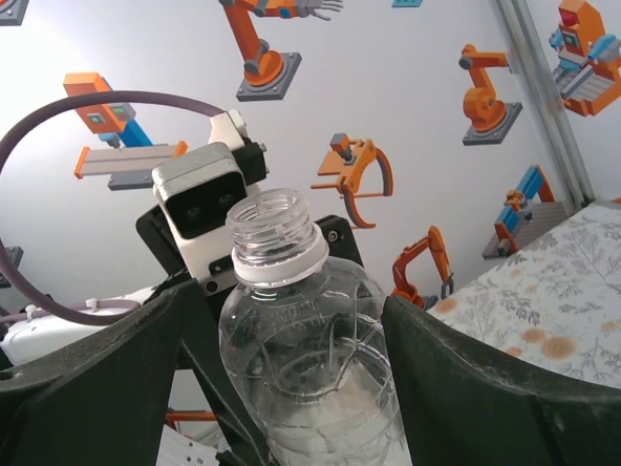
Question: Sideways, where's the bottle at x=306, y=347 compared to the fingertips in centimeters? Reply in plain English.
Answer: Just about 0.9cm to the right.

